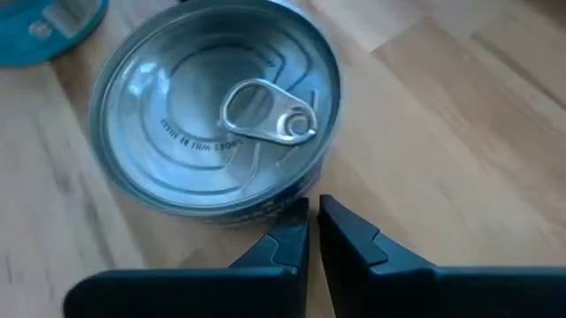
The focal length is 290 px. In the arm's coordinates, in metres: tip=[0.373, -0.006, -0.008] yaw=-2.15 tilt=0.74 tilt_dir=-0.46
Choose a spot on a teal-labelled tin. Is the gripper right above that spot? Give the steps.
Teal-labelled tin: pixel (46, 26)
Going straight down, the gripper lands at: (317, 211)
Offset right in the picture ≈ -0.125 m
Offset up in the picture ≈ 0.085 m
Picture right, in the arm's axes = (cos(yaw), sin(yaw)) = (cos(-2.15), sin(-2.15)) = (-0.547, -0.837)
Picture up, in the arm's axes = (-sin(yaw), cos(yaw)) = (0.837, -0.547)
Move = offset right × picture right + offset up × picture up = -0.125 × (-0.547, -0.837) + 0.085 × (0.837, -0.547) = (0.140, 0.058) m
Target = tip + move = (0.373, -0.006) + (0.140, 0.058) = (0.513, 0.052) m
Length of the move = √(0.140² + 0.058²) = 0.152 m
Lined up (within 0.02 m)? 0.152 ≥ 0.02, so no
